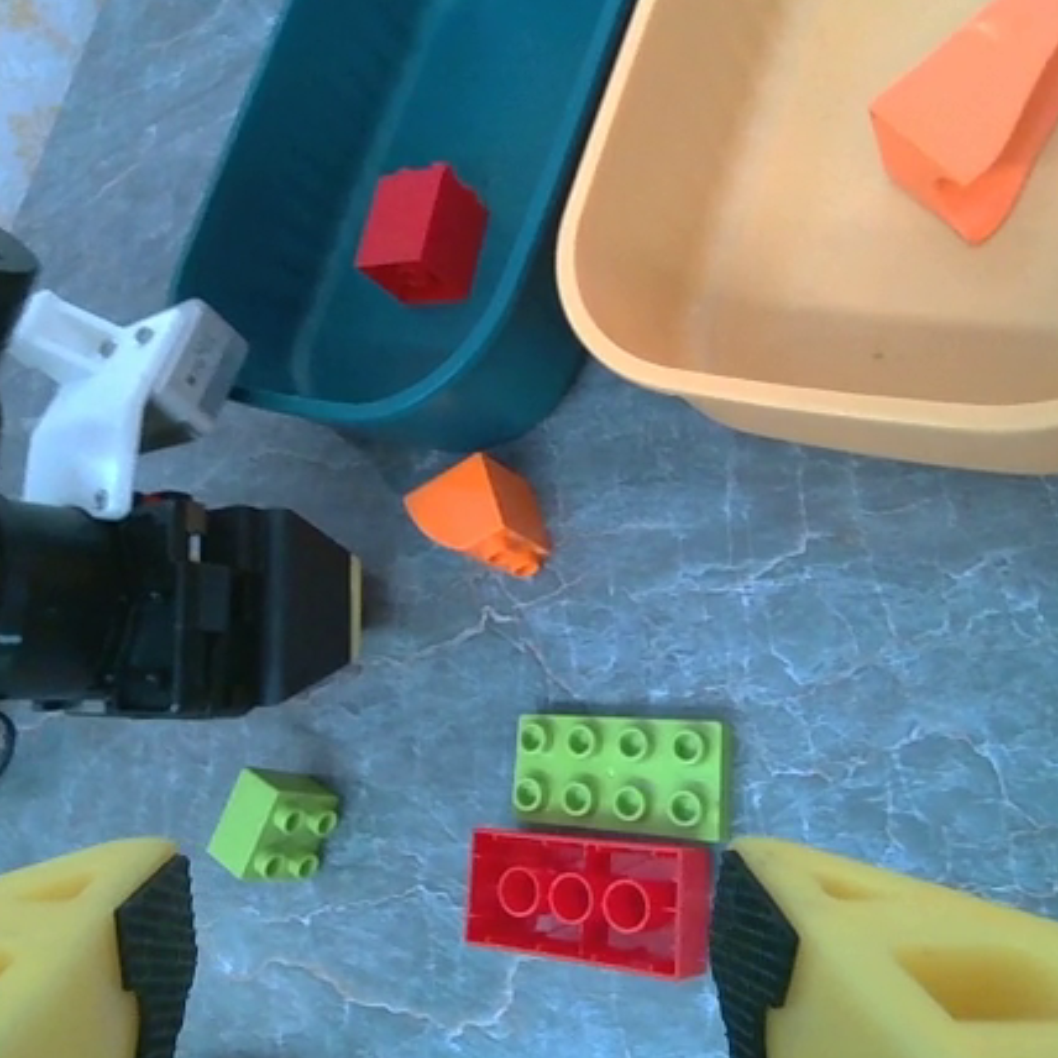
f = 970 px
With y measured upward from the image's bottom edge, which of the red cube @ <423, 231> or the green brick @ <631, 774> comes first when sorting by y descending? the red cube
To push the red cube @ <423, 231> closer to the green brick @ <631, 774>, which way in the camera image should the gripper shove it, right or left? right
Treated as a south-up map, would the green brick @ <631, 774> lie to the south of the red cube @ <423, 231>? no
